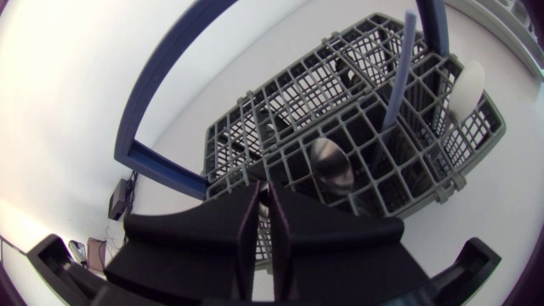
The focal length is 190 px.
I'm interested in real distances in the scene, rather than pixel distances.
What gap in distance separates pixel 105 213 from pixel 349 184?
4.634ft

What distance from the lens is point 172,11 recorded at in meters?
0.38

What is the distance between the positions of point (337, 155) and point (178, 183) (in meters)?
0.10

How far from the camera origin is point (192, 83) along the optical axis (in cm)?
55.4

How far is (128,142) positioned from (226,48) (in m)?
0.50

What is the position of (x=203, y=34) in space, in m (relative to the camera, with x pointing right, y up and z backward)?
(-0.166, 0.287, -0.456)

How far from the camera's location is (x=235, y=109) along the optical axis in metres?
0.18

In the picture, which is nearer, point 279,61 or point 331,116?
point 331,116

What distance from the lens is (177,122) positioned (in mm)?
596

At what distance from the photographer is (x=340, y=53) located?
0.14 meters

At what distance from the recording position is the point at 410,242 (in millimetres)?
130

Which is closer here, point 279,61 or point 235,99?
point 279,61

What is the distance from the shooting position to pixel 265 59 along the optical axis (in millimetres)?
425

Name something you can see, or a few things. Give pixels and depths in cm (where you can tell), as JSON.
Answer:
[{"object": "blue-handled utensil", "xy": [398, 81]}, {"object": "white spoon", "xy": [470, 85]}, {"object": "metal spoon", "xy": [330, 166], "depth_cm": 9.9}]

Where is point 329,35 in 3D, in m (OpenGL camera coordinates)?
(0.131, 0.207, -0.330)

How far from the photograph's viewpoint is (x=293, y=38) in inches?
15.60

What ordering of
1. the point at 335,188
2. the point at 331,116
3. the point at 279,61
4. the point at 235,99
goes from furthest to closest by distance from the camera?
the point at 235,99 > the point at 279,61 > the point at 331,116 > the point at 335,188

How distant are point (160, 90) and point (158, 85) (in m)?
0.56
